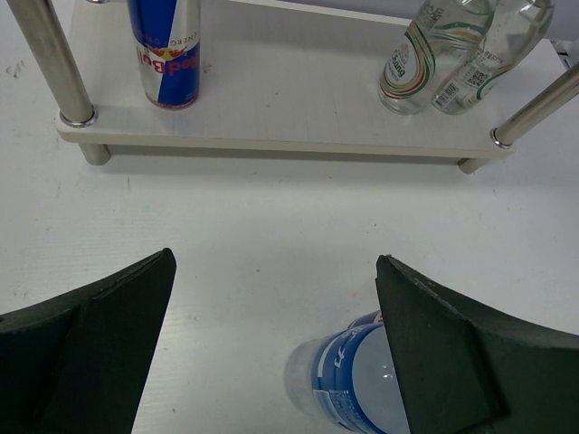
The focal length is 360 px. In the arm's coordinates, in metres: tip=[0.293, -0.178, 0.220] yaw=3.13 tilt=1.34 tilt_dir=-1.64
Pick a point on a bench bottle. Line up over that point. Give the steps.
Bench bottle: at (349, 384)
Where the gripper would land: (225, 332)
Offset right in the image ≈ 0.057 m
Offset up in the image ≈ -0.045 m
Image right, in the arm's axes = (cos(yaw), sin(yaw)) = (cos(3.13), sin(3.13)) = (-1.000, 0.012)
Image up, in the arm's axes = (-sin(yaw), cos(yaw)) = (-0.012, -1.000)
Move = offset right · image right + offset up · image up = 0.057 · (-1.000, 0.012) + (-0.045) · (-0.012, -1.000) = (-0.056, 0.046) m
Target = tip + move = (0.293, -0.178) + (-0.056, 0.046) = (0.237, -0.132) m
Length of the move = √((-0.056)² + 0.046²) = 0.072 m
Lined up already (within 0.02 m)? 0.072 ≥ 0.02, so no
